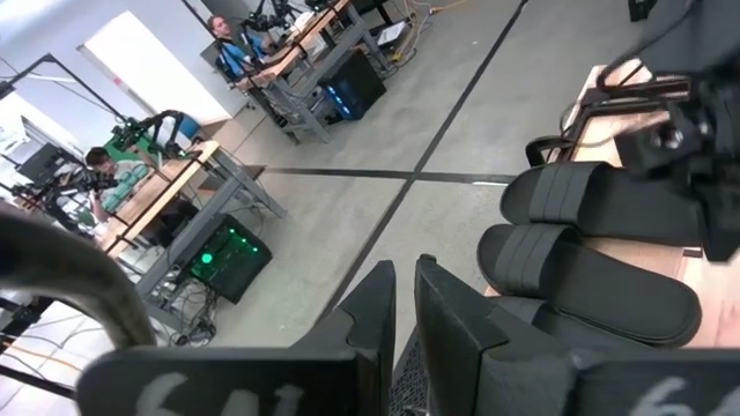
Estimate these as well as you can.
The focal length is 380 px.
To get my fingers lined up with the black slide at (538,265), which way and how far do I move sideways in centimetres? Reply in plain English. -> That's 18.5 cm to the right.
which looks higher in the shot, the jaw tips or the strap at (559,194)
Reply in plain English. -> In the shot, the strap at (559,194) appears higher than the jaw tips.
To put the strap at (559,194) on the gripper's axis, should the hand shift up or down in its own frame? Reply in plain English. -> It's down in the gripper's frame.
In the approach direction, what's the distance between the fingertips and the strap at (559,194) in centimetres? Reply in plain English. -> Around 37.1 cm to go.
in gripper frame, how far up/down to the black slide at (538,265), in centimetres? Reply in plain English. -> Shift 15.6 cm down.
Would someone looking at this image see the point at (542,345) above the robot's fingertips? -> No.
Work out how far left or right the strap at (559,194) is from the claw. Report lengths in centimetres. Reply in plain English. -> Just about 23.3 cm to the right.
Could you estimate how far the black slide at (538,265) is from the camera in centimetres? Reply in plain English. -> Depth: 44.2 cm.
